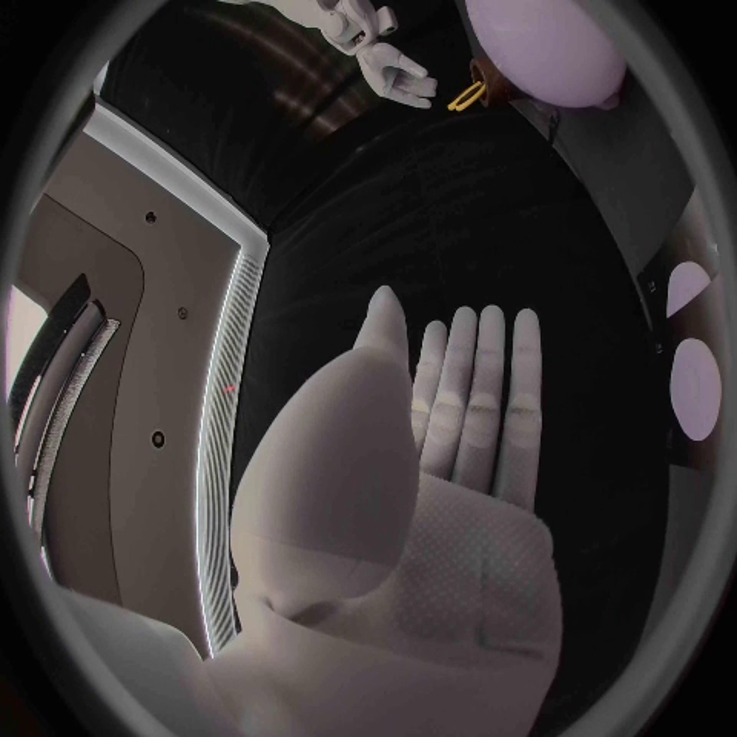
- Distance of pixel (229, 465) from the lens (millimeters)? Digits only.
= 1089
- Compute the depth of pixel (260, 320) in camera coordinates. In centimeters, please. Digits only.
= 123.6
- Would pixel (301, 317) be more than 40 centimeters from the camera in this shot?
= yes
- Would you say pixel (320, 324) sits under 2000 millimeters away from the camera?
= yes
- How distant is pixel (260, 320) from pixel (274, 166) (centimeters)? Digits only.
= 82.5
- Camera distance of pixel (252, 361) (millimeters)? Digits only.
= 1183
